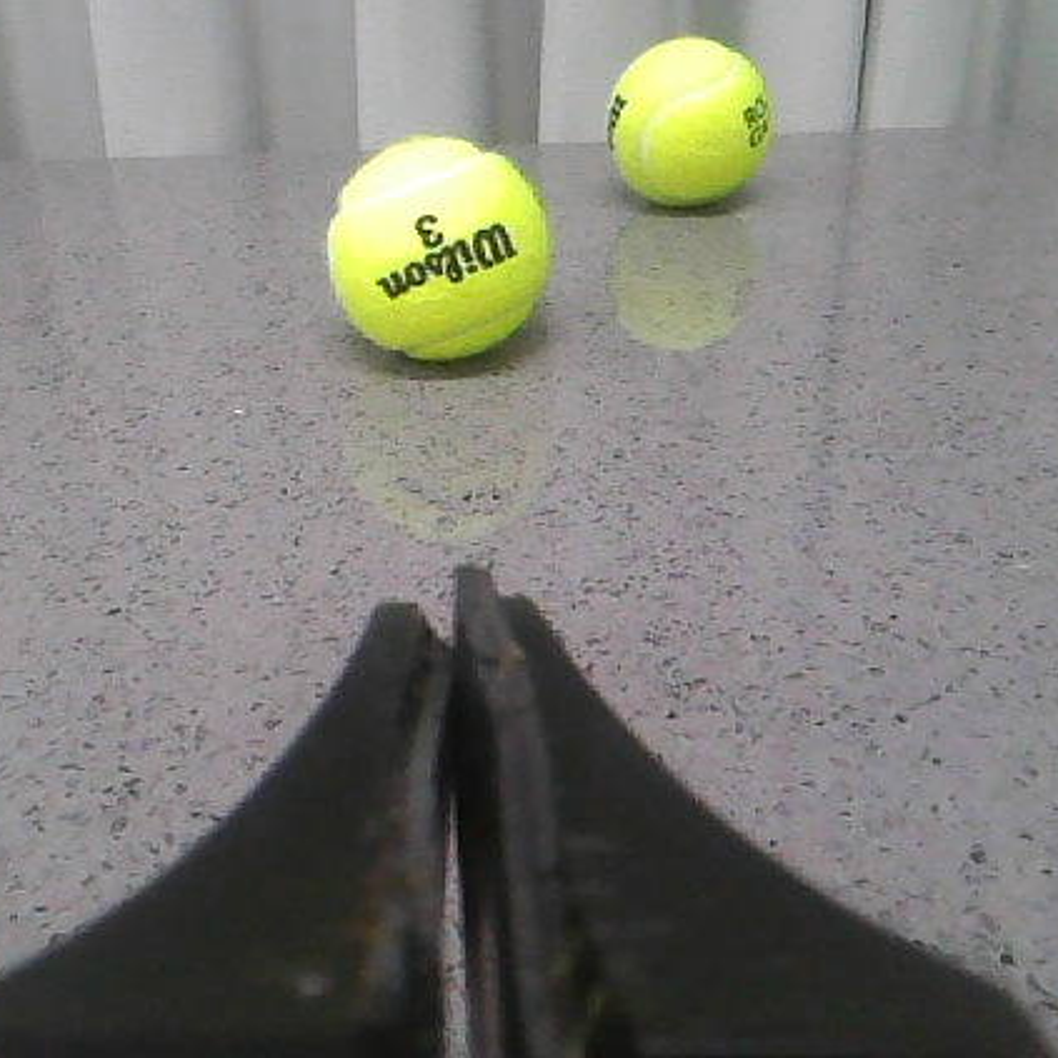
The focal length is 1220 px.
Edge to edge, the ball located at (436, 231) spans seven centimetres.
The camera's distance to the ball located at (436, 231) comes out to thirty-six centimetres.
